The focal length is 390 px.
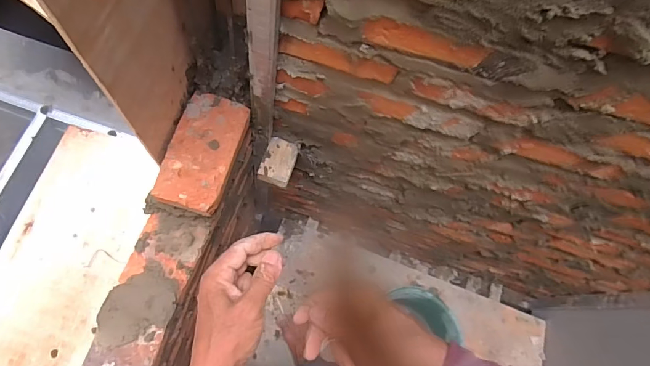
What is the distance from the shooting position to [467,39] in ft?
1.340

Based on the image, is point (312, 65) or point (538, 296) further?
point (538, 296)

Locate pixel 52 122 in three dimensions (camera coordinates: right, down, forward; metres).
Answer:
(-0.855, -0.188, 1.128)

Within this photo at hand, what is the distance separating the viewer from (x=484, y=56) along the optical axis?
0.427m

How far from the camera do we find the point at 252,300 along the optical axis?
342mm

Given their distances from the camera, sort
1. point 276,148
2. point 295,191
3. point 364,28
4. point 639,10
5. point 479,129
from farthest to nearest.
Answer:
1. point 295,191
2. point 276,148
3. point 479,129
4. point 364,28
5. point 639,10

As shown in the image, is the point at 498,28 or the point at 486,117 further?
the point at 486,117

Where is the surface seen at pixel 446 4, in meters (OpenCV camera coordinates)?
(0.111, -0.166, 0.371)

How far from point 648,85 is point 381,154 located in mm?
363

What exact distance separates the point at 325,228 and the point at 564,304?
0.720 meters

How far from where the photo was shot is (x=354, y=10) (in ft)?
1.337

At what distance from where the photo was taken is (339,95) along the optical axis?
1.867ft

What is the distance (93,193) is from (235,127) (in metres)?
0.728

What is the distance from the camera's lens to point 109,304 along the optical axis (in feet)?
1.852

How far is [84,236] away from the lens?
3.424 ft

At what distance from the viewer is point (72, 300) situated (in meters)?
0.992

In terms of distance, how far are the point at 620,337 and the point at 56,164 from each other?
5.348 feet

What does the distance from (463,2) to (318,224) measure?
103.4 centimetres

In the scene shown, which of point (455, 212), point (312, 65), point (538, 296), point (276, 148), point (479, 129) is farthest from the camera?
point (538, 296)

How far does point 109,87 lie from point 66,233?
871 millimetres

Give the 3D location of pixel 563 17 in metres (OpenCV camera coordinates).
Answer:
(0.205, -0.146, 0.363)

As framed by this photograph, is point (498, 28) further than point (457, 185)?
No

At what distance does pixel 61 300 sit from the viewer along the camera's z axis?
3.238ft
